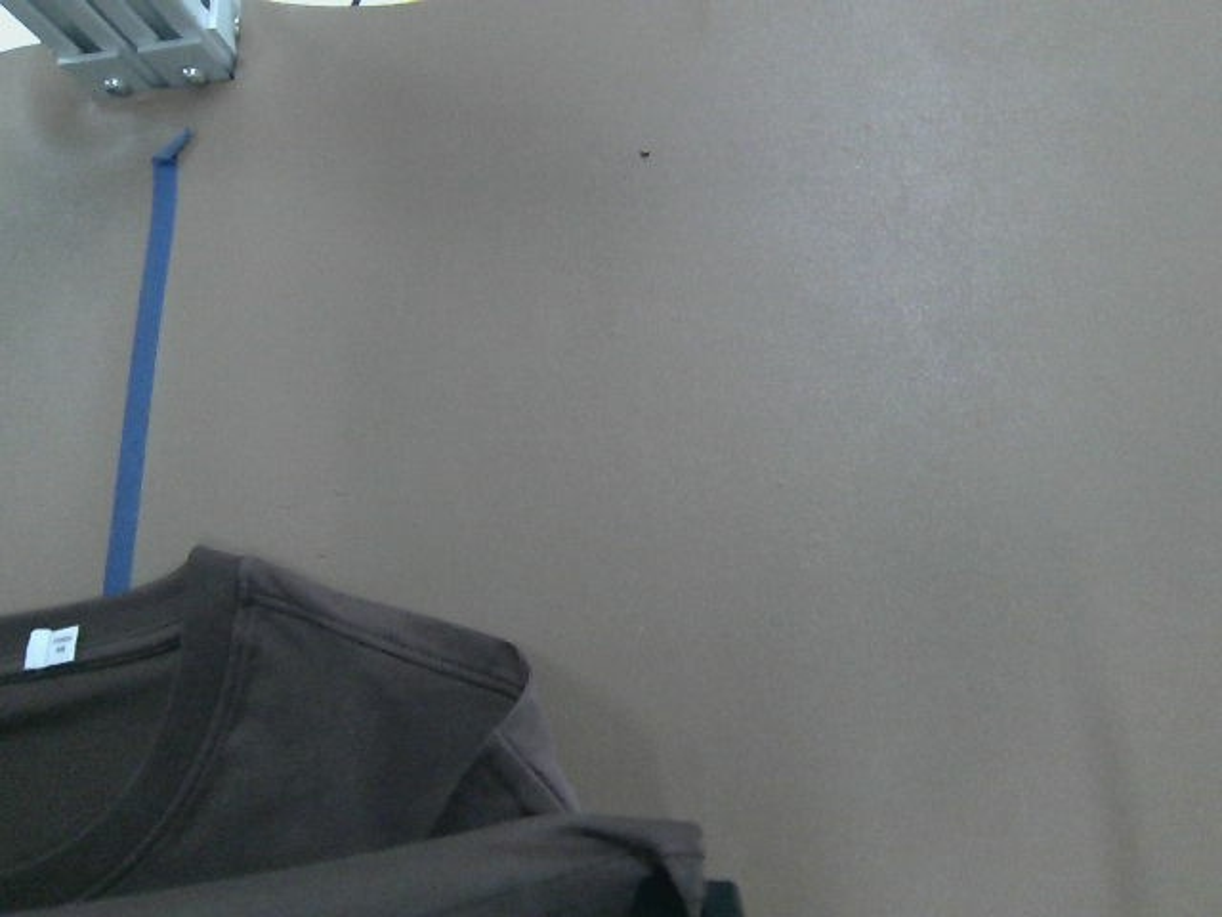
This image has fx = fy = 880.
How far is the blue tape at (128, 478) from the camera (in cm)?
33.6
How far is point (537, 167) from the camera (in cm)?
31.7
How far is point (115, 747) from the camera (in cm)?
28.6
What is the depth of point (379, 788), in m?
0.27
